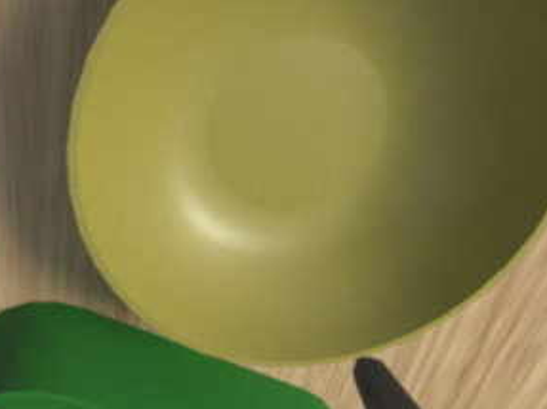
Query: Distance, the bowl at (x=334, y=111) to point (x=485, y=33)?
Result: 5 centimeters.
Query: Tell me how far into the scene the bowl at (x=334, y=111) sits, measured from the camera.
(A) 92 centimeters (B) 46 centimeters (C) 23 centimeters (D) 11 centimeters
Result: C
Query: From this vantage point, how far off is point (x=519, y=27)?
(A) 20 centimeters (B) 6 centimeters (C) 11 centimeters
Result: A
Query: Not the pixel distance, the real one: how far is point (x=126, y=404) from point (x=485, y=320)?
(A) 18 centimeters (B) 4 centimeters (C) 11 centimeters (D) 6 centimeters
Result: A
Query: Is point (x=485, y=33) more than 40 centimeters from where the picture was taken?
(A) Yes (B) No
Result: B
